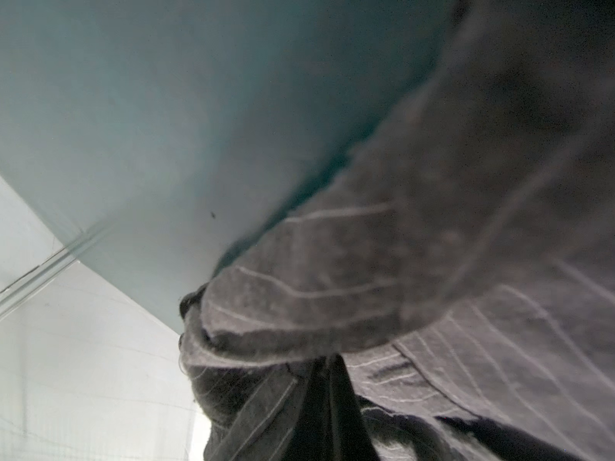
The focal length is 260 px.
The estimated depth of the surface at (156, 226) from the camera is 0.176m.
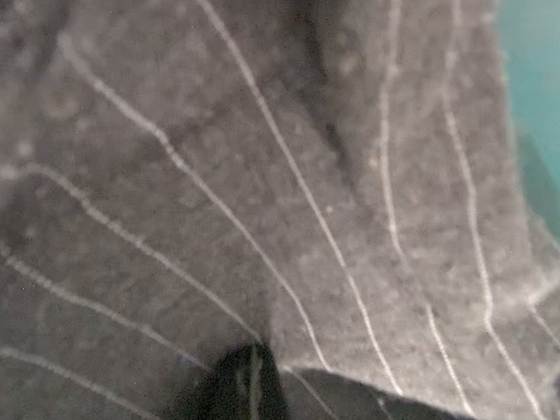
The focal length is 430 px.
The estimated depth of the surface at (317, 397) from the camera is 0.114m.
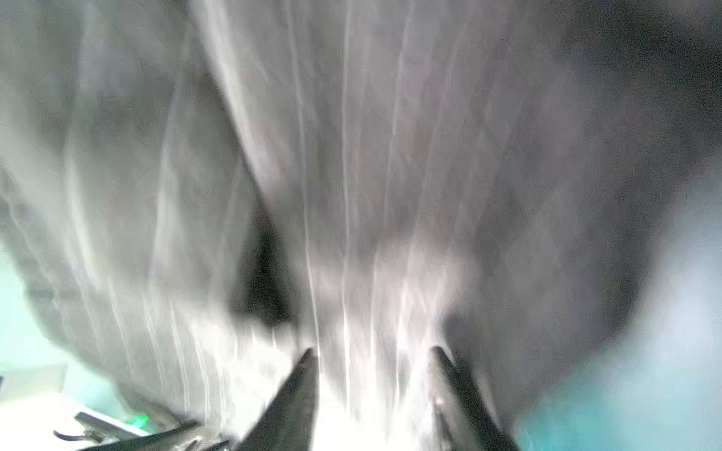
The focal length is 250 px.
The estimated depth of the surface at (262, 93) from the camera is 0.061m.
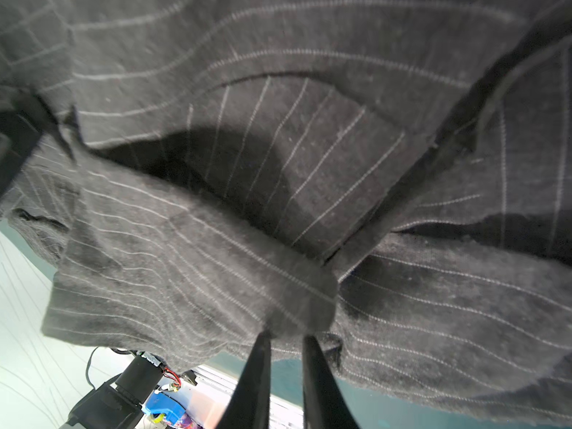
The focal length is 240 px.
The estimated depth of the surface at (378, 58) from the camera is 0.062m.
